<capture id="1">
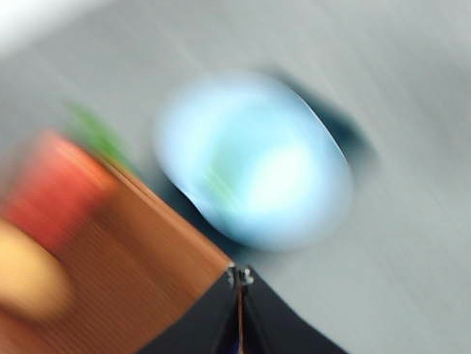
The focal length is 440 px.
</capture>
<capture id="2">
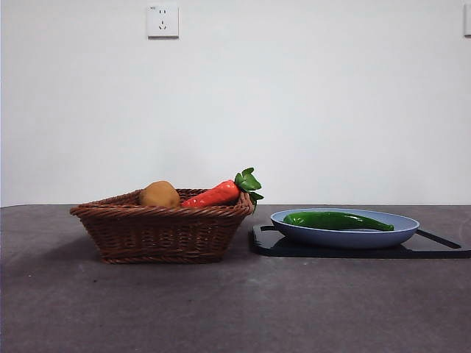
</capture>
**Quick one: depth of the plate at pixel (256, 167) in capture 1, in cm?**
54.6

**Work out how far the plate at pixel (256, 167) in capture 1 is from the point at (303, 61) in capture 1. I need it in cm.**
21.8

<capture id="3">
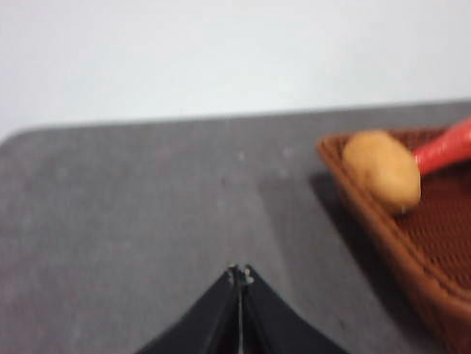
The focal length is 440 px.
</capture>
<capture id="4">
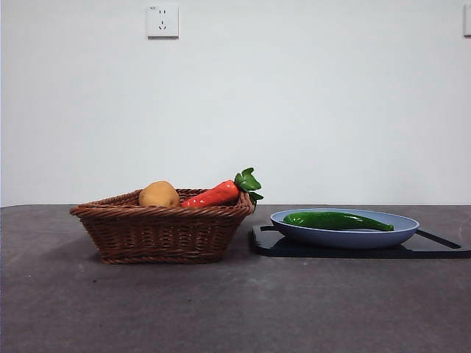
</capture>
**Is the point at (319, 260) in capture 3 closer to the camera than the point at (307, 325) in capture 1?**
No

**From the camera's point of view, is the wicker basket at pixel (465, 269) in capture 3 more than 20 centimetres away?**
Yes

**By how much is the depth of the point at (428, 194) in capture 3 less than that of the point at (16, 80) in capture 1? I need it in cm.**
19.1

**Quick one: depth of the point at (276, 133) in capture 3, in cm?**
67.1

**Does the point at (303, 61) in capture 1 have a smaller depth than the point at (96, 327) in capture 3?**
No

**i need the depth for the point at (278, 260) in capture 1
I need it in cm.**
47.6

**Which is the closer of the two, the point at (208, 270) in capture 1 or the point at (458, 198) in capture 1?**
point at (208, 270) in capture 1

